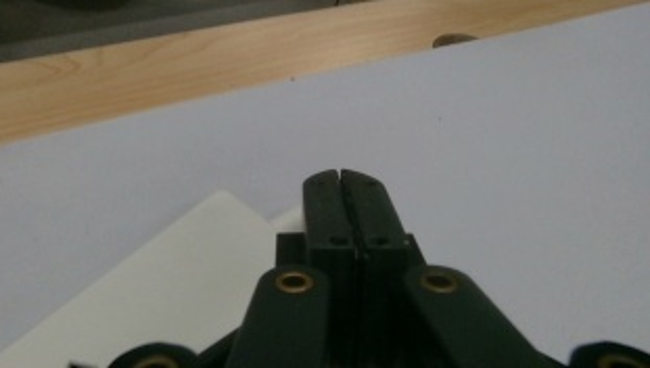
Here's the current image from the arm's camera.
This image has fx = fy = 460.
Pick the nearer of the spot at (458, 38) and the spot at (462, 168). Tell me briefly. The spot at (462, 168), it seems.
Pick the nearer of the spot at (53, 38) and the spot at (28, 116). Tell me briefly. The spot at (28, 116), it seems.
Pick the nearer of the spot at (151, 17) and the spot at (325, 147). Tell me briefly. The spot at (325, 147), it seems.
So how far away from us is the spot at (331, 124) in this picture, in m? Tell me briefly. 0.227 metres from the camera.
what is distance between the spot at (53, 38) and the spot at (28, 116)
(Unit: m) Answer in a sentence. My estimate is 1.290 metres.
